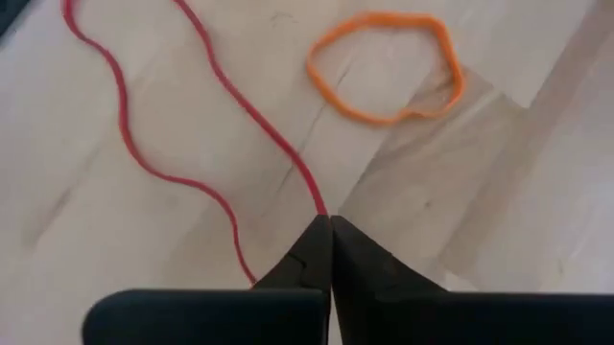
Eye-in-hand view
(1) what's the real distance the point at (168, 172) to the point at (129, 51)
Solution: 0.052m
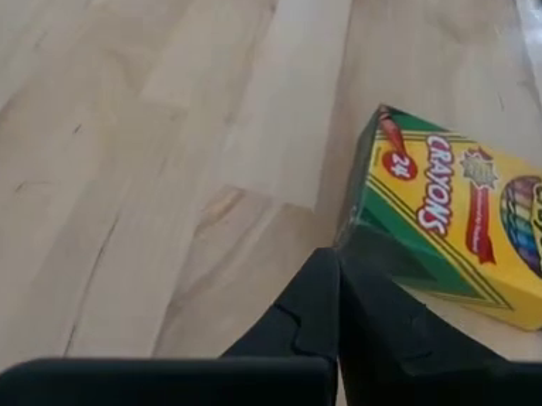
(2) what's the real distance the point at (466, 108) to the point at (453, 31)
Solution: 0.080m
